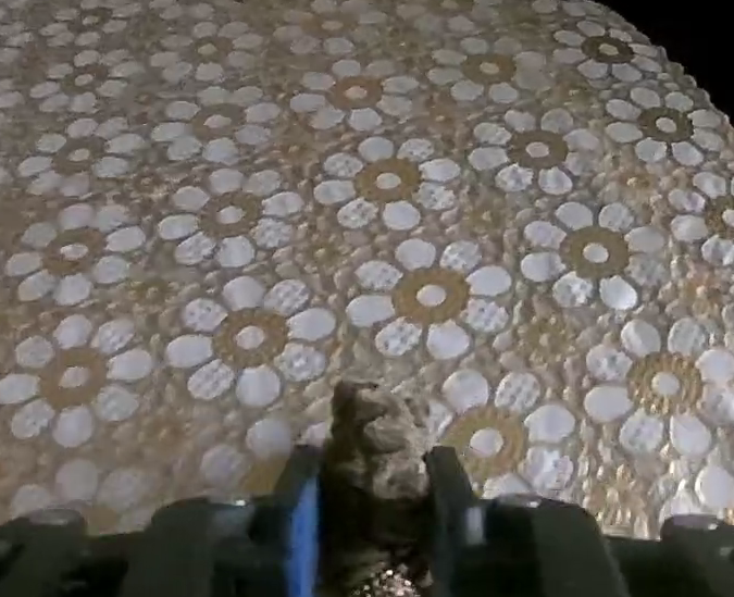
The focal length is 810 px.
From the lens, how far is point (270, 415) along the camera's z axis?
7.47 inches

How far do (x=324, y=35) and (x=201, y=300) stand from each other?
0.128m

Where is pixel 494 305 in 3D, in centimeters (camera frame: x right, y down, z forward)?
(3.3, 0.2, 20.7)

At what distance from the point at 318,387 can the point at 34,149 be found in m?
0.142

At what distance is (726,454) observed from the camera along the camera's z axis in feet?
0.573

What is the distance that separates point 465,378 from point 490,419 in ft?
0.041

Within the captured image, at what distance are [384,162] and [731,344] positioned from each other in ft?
0.375

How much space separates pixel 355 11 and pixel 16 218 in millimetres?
150

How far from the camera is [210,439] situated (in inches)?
7.35

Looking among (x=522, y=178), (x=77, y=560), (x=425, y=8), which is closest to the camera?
(x=77, y=560)

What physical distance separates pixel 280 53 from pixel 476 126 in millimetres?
82

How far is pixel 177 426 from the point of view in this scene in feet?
0.620

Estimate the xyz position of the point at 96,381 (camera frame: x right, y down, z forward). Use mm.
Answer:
(-69, 21, 198)

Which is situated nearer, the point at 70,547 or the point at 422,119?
the point at 70,547

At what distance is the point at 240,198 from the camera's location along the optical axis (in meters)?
0.237

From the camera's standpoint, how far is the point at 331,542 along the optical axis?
0.440 feet

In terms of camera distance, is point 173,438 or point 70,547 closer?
point 70,547

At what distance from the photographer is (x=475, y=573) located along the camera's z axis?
0.310 feet

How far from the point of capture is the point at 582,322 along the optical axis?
0.662 feet

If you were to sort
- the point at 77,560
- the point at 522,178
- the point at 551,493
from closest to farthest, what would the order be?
1. the point at 77,560
2. the point at 551,493
3. the point at 522,178

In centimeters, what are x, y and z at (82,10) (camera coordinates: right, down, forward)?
(-12.3, -12.3, 31.8)

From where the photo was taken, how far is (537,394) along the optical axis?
0.189m

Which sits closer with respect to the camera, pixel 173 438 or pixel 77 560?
pixel 77 560
